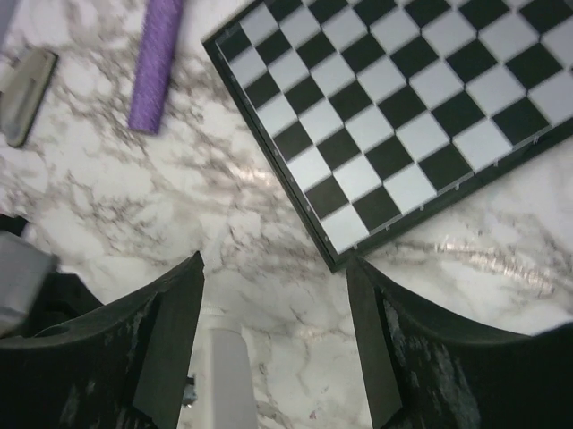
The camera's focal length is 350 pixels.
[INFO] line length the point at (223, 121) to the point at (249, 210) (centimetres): 11.5
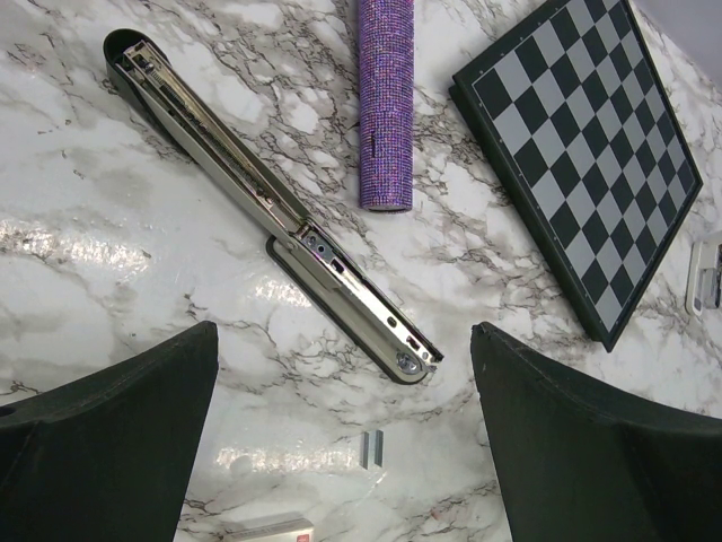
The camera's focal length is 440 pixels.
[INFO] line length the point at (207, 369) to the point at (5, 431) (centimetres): 7.7
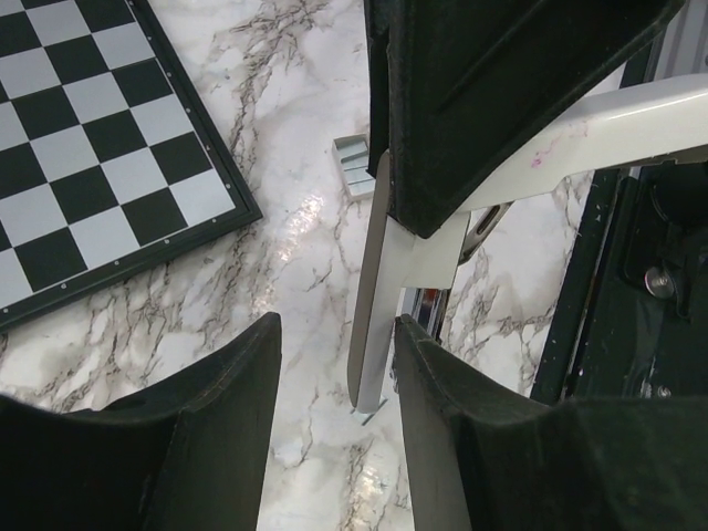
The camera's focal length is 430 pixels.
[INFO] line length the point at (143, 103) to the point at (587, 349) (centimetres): 41.2
